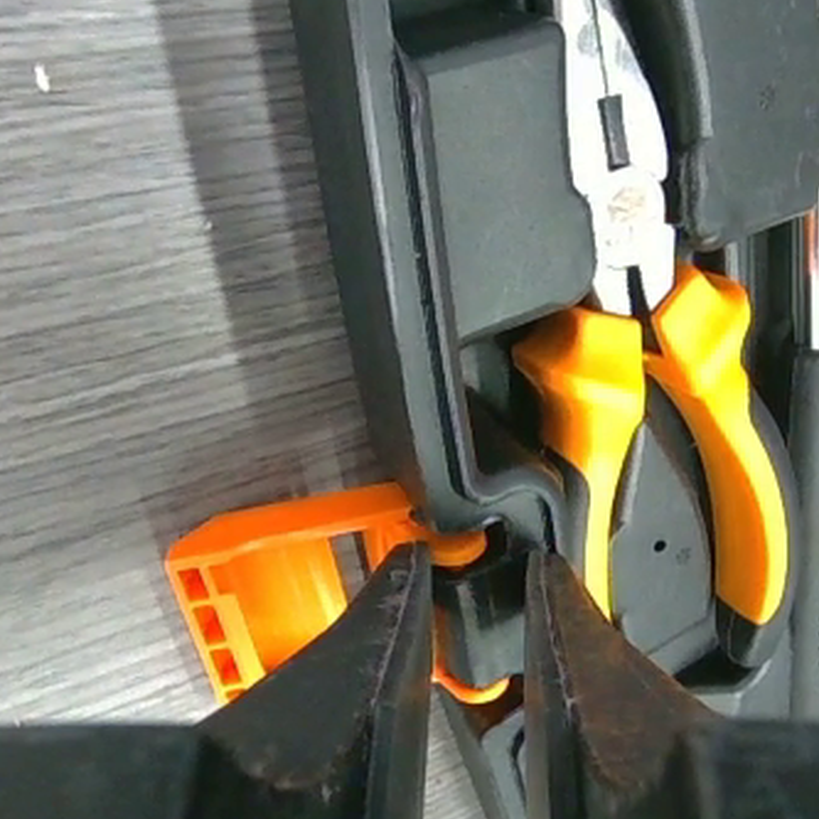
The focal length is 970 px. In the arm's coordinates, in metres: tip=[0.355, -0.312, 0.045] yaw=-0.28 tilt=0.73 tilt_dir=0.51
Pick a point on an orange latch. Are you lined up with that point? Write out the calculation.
Orange latch: pixel (257, 576)
Going straight down, the gripper lands at: (470, 566)
Offset right in the picture ≈ -0.028 m
Offset up in the picture ≈ -0.002 m
Picture right, in the arm's axes = (cos(yaw), sin(yaw)) = (cos(-0.28), sin(-0.28)) = (0.961, -0.276)
Picture up, in the arm's axes = (-sin(yaw), cos(yaw)) = (0.276, 0.961)
Move = offset right × picture right + offset up × picture up = -0.028 × (0.961, -0.276) + (-0.002) × (0.276, 0.961) = (-0.027, 0.006) m
Target = tip + move = (0.355, -0.312) + (-0.027, 0.006) = (0.328, -0.306) m
Length of the move = √((-0.027)² + 0.006²) = 0.028 m
Lined up (within 0.02 m)? 0.028 ≥ 0.02, so no
